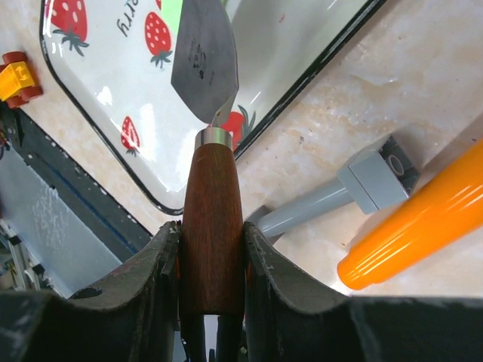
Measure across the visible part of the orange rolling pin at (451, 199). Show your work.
Real span ≈ 3.2 cm
Endpoints: (434, 178), (475, 229)
Span in the image = √((475 − 434)² + (229 − 178)²) = 65 px
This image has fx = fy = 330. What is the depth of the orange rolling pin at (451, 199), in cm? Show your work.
Distance from the camera = focal length × real span ÷ span in the image = 330 × 3.2 ÷ 65 = 16.2 cm
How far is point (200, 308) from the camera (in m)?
0.107
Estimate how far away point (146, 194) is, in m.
0.386
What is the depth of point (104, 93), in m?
0.363
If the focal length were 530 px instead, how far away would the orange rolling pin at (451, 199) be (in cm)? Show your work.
Distance from the camera = focal length × real span ÷ span in the image = 530 × 3.2 ÷ 65 = 26.1 cm
